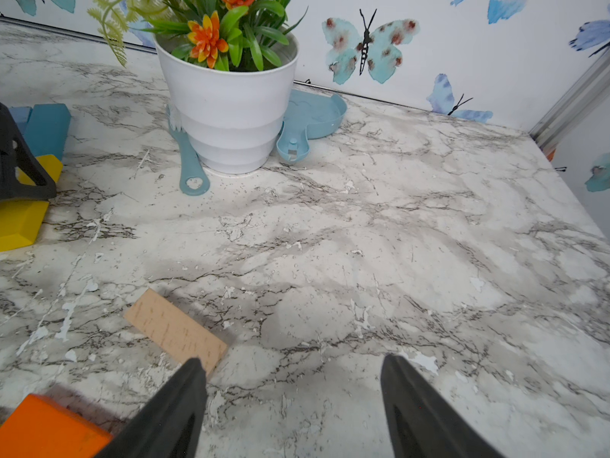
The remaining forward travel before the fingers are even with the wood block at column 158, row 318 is three inches.
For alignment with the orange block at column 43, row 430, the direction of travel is left.
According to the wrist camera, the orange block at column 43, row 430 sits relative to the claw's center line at three inches down.
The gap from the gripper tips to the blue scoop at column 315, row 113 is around fifteen inches.
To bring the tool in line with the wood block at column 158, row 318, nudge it left.
